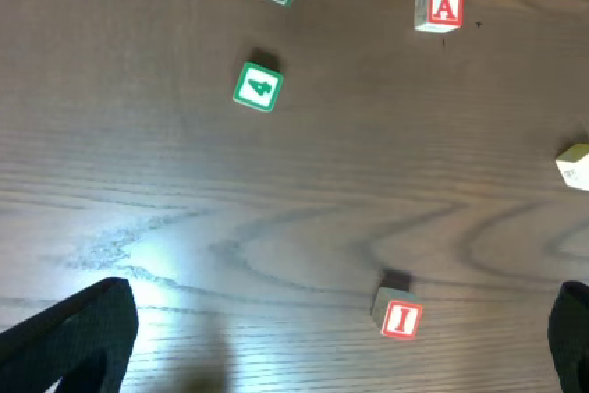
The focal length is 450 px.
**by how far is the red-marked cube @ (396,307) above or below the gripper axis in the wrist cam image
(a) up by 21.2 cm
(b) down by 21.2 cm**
(b) down by 21.2 cm

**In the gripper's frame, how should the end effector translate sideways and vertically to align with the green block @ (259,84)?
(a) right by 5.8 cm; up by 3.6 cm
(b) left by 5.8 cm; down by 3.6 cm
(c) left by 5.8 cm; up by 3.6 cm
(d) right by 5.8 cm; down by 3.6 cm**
(b) left by 5.8 cm; down by 3.6 cm

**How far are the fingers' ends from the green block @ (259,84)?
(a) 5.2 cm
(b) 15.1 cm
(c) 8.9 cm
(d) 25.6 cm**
(d) 25.6 cm

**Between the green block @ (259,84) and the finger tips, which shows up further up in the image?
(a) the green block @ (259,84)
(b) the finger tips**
(a) the green block @ (259,84)

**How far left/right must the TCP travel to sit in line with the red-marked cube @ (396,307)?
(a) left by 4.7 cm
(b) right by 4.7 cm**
(b) right by 4.7 cm

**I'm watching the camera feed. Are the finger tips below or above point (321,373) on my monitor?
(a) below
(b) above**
(b) above

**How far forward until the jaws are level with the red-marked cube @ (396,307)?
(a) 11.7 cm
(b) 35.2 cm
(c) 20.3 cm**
(c) 20.3 cm

